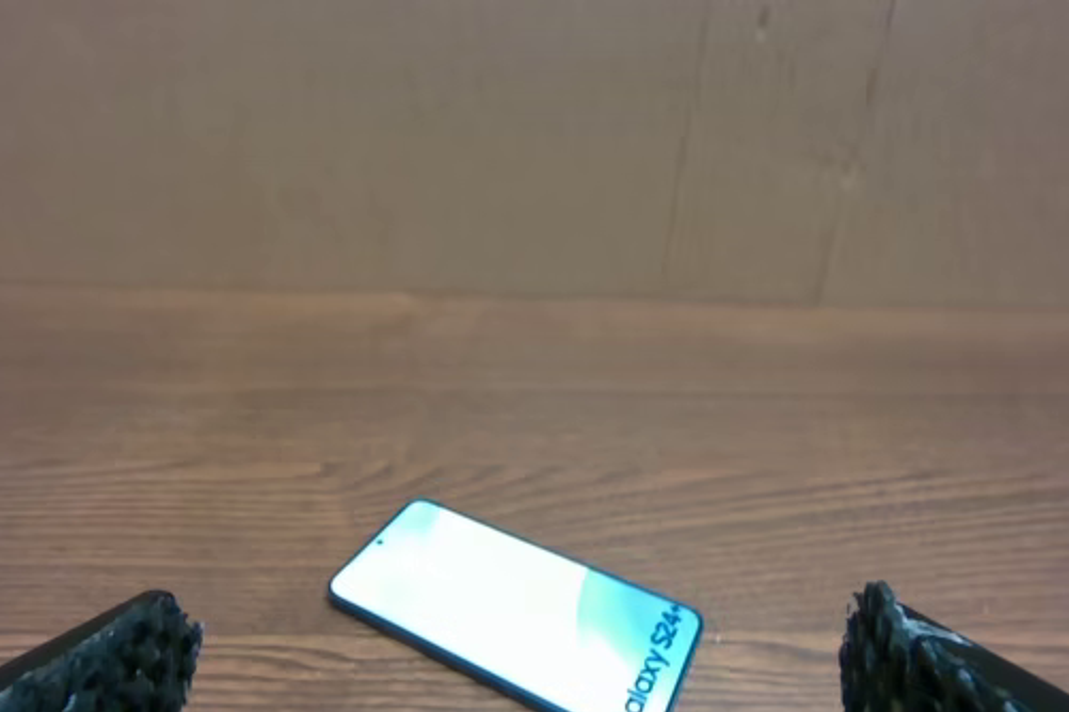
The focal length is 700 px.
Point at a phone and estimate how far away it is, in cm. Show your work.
Position in the image: (564, 636)
Edges: (364, 549), (678, 689)
Span in pixels = sqrt((678 - 364)^2 + (689 - 549)^2) = 344 px
Actual span: about 15.1 cm
Distance from the camera = focal length * actual span / span in pixels = 700 * 15.1 / 344 = 30.7 cm
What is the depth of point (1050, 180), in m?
0.59
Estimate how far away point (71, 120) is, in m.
0.53
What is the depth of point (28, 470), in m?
0.39
